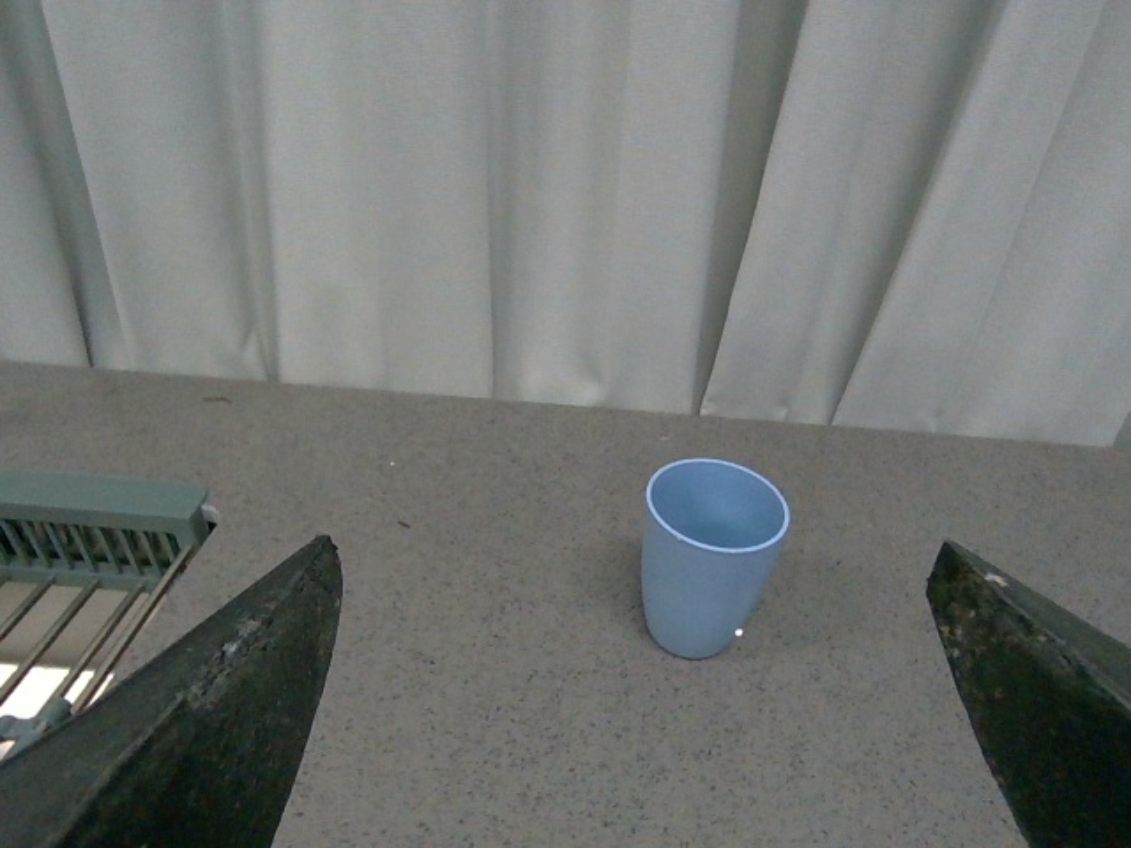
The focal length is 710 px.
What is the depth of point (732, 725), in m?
0.392
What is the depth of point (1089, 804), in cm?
7.3
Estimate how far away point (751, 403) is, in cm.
65.2
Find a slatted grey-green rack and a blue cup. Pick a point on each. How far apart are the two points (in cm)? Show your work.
Slatted grey-green rack: at (92, 534), depth ≈ 49.5 cm
Blue cup: at (716, 525), depth ≈ 43.9 cm
Difference in the image plane ≈ 42.9 cm
Depth difference = 49.5 − 43.9 = 5.6 cm
Total distance = √(difference in the image plane² + depth difference²) = √(42.9² + 5.6²) = 43.3 cm
